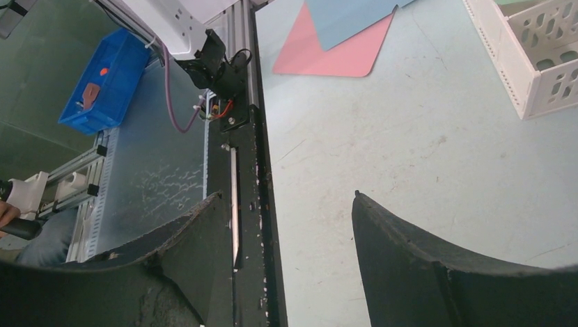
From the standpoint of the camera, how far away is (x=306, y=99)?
1.794 feet

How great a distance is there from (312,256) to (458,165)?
9.02 inches

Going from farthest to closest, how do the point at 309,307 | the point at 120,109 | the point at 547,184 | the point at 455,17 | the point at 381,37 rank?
1. the point at 120,109
2. the point at 381,37
3. the point at 455,17
4. the point at 309,307
5. the point at 547,184

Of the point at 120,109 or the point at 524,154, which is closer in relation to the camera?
the point at 524,154

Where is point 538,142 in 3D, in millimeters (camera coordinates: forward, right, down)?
(342, 289, -25)

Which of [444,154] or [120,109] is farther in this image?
[120,109]

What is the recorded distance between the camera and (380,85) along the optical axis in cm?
47.8

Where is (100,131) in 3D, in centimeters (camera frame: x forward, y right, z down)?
(91.0, -57.2, -9.6)

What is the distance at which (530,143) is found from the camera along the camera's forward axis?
1.132 feet

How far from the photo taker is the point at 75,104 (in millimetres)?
883

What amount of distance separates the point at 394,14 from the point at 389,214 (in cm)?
51.5

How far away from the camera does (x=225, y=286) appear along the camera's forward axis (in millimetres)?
477

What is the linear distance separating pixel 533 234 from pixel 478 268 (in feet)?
1.12

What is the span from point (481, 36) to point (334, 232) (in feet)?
1.15

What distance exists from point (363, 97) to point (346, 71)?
0.07m

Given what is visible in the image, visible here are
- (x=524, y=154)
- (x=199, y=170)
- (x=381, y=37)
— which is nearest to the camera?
(x=524, y=154)

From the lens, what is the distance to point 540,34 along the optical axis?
0.34 metres

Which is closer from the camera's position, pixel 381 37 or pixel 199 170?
pixel 381 37

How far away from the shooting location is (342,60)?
53.8 cm

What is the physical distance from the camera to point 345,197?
1.436 ft

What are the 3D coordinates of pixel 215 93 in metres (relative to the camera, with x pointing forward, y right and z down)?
(0.627, -0.153, -0.146)

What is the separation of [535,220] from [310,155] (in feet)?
0.99

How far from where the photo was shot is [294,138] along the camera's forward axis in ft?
1.73
